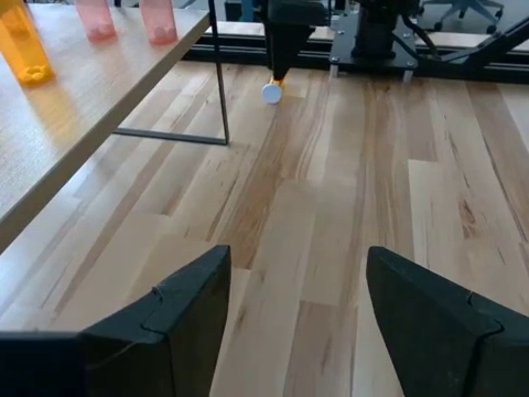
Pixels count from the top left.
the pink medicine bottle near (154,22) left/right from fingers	Left: 10 centimetres
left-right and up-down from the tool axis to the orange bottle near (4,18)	Left: 16 centimetres, up: 8 centimetres
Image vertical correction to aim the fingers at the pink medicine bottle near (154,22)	Up
